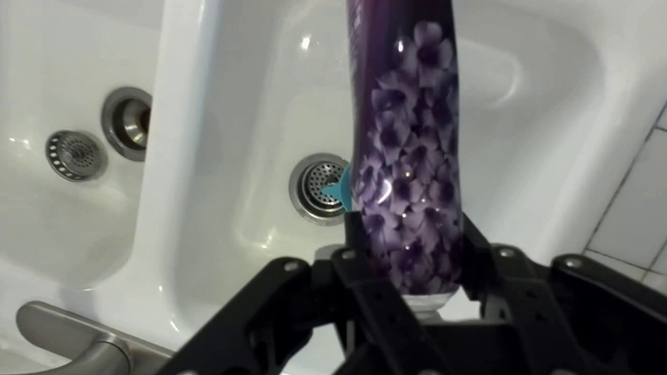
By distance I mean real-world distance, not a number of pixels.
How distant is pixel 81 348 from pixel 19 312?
0.298ft

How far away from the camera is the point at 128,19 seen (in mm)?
545

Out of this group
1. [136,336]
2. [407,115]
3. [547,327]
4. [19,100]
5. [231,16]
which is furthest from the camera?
[19,100]

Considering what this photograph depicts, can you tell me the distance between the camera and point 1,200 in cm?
55.4

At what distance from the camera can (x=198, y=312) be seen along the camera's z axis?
0.452 meters

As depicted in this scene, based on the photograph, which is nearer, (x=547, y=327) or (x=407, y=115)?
(x=547, y=327)

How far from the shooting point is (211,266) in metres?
0.508

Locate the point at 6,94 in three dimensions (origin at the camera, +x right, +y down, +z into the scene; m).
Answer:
(-0.511, -0.149, 0.593)

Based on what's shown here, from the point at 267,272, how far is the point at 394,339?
0.049 m

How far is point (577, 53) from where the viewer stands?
0.311 meters

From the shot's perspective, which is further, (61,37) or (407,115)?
(61,37)

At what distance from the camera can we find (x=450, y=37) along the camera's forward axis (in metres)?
0.141

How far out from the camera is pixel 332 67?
0.510m

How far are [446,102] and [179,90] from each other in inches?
12.91

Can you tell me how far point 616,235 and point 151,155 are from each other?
0.457 m

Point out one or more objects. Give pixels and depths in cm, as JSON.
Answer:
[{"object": "pale double sink", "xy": [260, 130], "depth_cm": 54.9}, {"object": "metal strainer", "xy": [76, 157], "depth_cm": 59.4}, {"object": "drain", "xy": [124, 124], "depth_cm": 59.3}]

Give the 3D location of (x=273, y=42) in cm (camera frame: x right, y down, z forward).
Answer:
(-8.3, -19.4, 50.3)

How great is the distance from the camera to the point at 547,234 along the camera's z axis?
1.129ft
